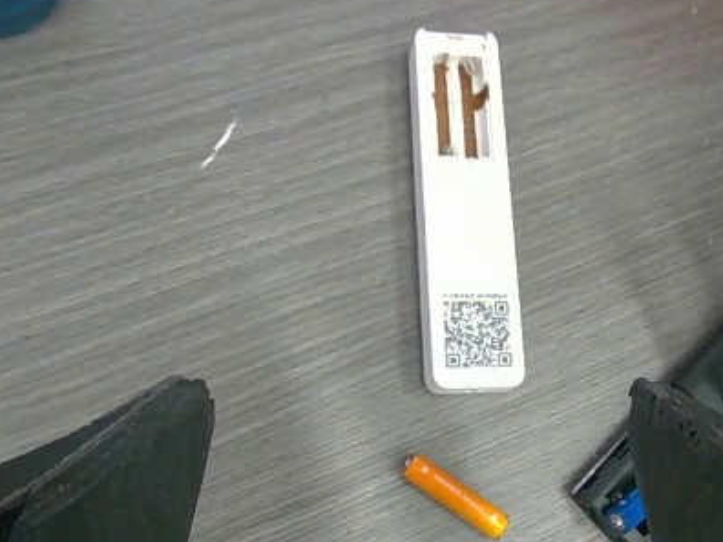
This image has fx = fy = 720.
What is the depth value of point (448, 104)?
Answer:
292 mm or so.
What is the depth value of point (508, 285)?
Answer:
267 mm or so.
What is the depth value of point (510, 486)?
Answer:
265 mm or so.
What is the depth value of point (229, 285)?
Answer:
280 mm or so.
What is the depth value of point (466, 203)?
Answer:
276 mm or so.
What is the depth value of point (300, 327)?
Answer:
277 mm or so.
